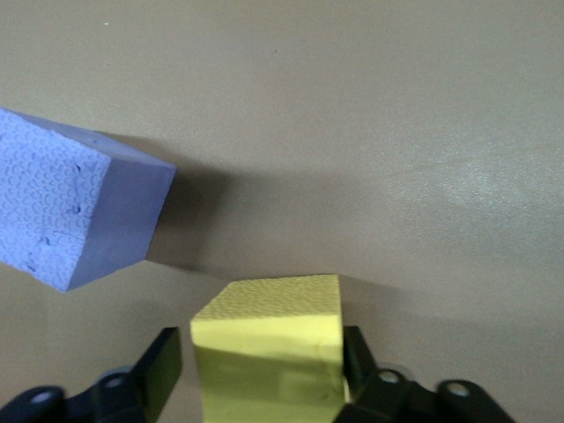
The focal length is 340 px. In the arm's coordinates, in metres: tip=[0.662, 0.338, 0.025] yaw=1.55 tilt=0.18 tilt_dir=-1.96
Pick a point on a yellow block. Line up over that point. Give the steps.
Yellow block: at (273, 348)
Spot straight below the gripper: (261, 337)
Error right in the picture ≈ 0.013 m
Error up in the picture ≈ 0.010 m (measured parallel to the ground, though from here the point appears below the landing spot)
Picture right, in the arm's axes = (cos(yaw), sin(yaw)) = (cos(1.55), sin(1.55)) = (0.021, 1.000)
Picture up, in the arm's axes = (-sin(yaw), cos(yaw)) = (-1.000, 0.021)
Move = error right · picture right + error up · picture up = 0.013 · (0.021, 1.000) + 0.010 · (-1.000, 0.021) = (-0.010, 0.013) m
Goal = tip + move = (0.662, 0.338) + (-0.010, 0.013) = (0.652, 0.351) m
Distance to move = √((-0.010)² + 0.013²) = 0.016 m
Lined up already (within 0.02 m)? 0.016 < 0.02, so yes
